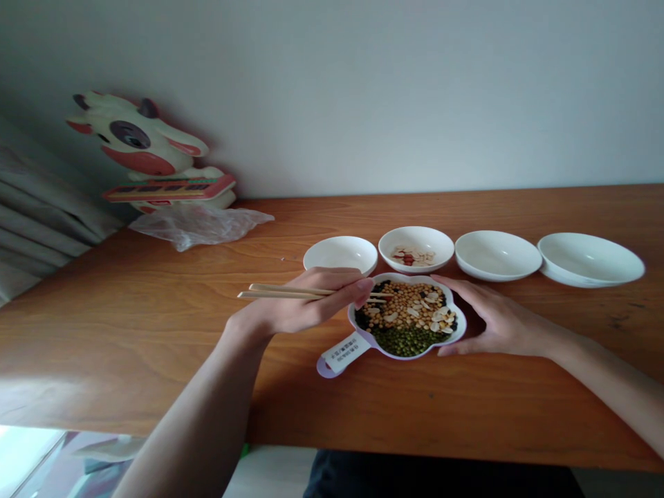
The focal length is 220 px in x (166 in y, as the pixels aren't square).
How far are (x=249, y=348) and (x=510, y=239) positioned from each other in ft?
1.27

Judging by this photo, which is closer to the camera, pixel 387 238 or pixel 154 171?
pixel 387 238

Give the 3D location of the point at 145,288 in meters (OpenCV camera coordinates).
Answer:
(-0.332, 0.095, 0.448)

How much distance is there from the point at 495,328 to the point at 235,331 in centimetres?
27.4

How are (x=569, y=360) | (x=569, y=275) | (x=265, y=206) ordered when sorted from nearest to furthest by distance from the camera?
(x=569, y=360) → (x=569, y=275) → (x=265, y=206)

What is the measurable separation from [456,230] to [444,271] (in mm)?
140

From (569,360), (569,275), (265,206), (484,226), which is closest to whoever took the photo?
(569,360)

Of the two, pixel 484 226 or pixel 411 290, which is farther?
pixel 484 226

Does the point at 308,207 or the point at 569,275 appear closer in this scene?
the point at 569,275

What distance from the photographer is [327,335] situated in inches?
12.02

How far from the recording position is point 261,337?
211 millimetres

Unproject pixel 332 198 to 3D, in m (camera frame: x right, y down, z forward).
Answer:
(0.003, -0.185, 0.600)

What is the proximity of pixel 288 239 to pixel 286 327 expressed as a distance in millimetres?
308

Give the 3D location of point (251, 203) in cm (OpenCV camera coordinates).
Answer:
(-22.0, -16.8, 64.5)

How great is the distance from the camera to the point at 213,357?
217 mm

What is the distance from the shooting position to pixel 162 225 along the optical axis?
0.53m

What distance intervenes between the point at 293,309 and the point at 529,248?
0.34 m

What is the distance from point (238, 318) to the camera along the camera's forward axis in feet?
0.75

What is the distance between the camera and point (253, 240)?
1.656 feet

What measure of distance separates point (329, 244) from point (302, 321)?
7.39 inches

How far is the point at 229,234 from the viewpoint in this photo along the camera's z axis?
514 mm

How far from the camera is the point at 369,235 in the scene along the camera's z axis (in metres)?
0.45

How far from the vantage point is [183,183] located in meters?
0.57
